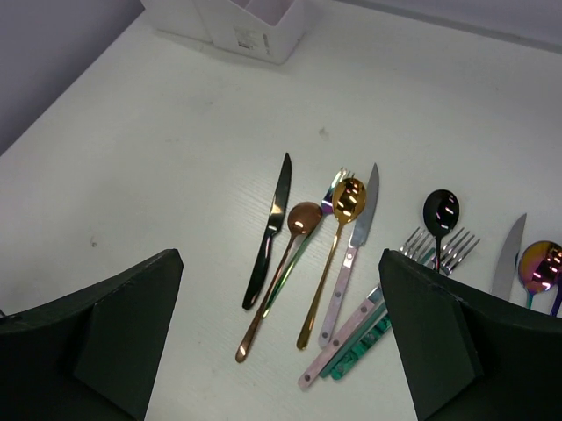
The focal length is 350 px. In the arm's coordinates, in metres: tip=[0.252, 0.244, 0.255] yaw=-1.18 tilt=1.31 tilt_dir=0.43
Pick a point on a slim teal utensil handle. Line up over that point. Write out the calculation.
Slim teal utensil handle: at (352, 357)
Going straight down, the gripper lands at: (321, 329)
Offset right in the picture ≈ 0.031 m
Offset up in the picture ≈ -0.028 m
Picture right, in the arm's axes = (cos(yaw), sin(yaw)) = (cos(-1.18), sin(-1.18)) = (0.381, -0.925)
Picture up, in the arm's axes = (-sin(yaw), cos(yaw)) = (0.925, 0.381)
Move = offset right × picture right + offset up × picture up = 0.031 × (0.381, -0.925) + (-0.028) × (0.925, 0.381) = (-0.014, -0.039) m
Goal = tip + move = (0.252, 0.244) + (-0.014, -0.039) = (0.238, 0.205) m
Distance to move = √((-0.014)² + (-0.039)²) = 0.041 m
Lined up already (within 0.02 m)? 0.041 ≥ 0.02, so no
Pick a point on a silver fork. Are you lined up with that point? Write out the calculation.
Silver fork: at (344, 173)
Going straight down, the gripper lands at: (321, 329)
Offset right in the picture ≈ 0.040 m
Offset up in the picture ≈ 0.194 m
Picture right, in the arm's axes = (cos(yaw), sin(yaw)) = (cos(-1.18), sin(-1.18)) = (0.381, -0.925)
Picture up, in the arm's axes = (-sin(yaw), cos(yaw)) = (0.925, 0.381)
Move = offset right × picture right + offset up × picture up = 0.040 × (0.381, -0.925) + 0.194 × (0.925, 0.381) = (0.195, 0.037) m
Goal = tip + move = (0.252, 0.244) + (0.195, 0.037) = (0.447, 0.281) m
Distance to move = √(0.195² + 0.037²) = 0.198 m
Lined up (within 0.02 m)? 0.198 ≥ 0.02, so no
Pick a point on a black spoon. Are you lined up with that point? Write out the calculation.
Black spoon: at (442, 210)
Going straight down, the gripper lands at: (321, 329)
Offset right in the picture ≈ 0.144 m
Offset up in the picture ≈ 0.123 m
Picture right, in the arm's axes = (cos(yaw), sin(yaw)) = (cos(-1.18), sin(-1.18)) = (0.381, -0.925)
Picture up, in the arm's axes = (-sin(yaw), cos(yaw)) = (0.925, 0.381)
Move = offset right × picture right + offset up × picture up = 0.144 × (0.381, -0.925) + 0.123 × (0.925, 0.381) = (0.169, -0.086) m
Goal = tip + move = (0.252, 0.244) + (0.169, -0.086) = (0.421, 0.158) m
Distance to move = √(0.169² + (-0.086)²) = 0.190 m
Lined up (within 0.02 m)? 0.190 ≥ 0.02, so no
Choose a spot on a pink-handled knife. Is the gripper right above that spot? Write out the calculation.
Pink-handled knife: at (363, 223)
Going straight down, the gripper lands at: (321, 329)
Offset right in the picture ≈ 0.057 m
Offset up in the picture ≈ 0.120 m
Picture right, in the arm's axes = (cos(yaw), sin(yaw)) = (cos(-1.18), sin(-1.18)) = (0.381, -0.925)
Picture up, in the arm's axes = (-sin(yaw), cos(yaw)) = (0.925, 0.381)
Move = offset right × picture right + offset up × picture up = 0.057 × (0.381, -0.925) + 0.120 × (0.925, 0.381) = (0.133, -0.007) m
Goal = tip + move = (0.252, 0.244) + (0.133, -0.007) = (0.385, 0.237) m
Distance to move = √(0.133² + (-0.007)²) = 0.133 m
Lined up (within 0.02 m)? 0.133 ≥ 0.02, so no
